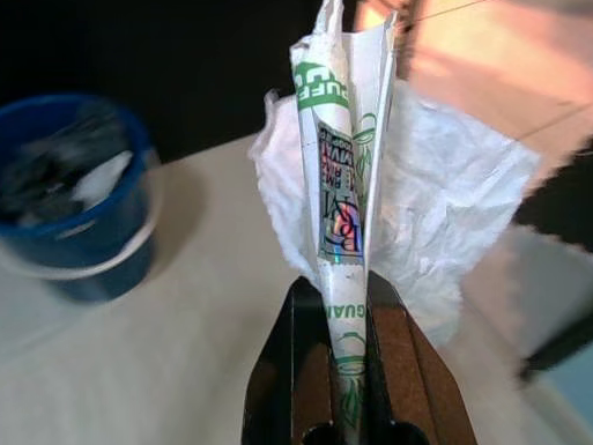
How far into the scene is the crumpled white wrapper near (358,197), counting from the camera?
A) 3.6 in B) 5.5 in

A

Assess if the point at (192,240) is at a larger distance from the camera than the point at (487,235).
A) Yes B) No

A

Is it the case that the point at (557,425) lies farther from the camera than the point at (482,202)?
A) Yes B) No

A

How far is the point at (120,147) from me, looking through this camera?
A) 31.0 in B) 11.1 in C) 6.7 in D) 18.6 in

A

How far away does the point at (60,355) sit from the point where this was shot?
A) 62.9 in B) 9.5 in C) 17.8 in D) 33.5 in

D

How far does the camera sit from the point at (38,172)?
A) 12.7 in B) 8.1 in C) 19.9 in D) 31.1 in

D

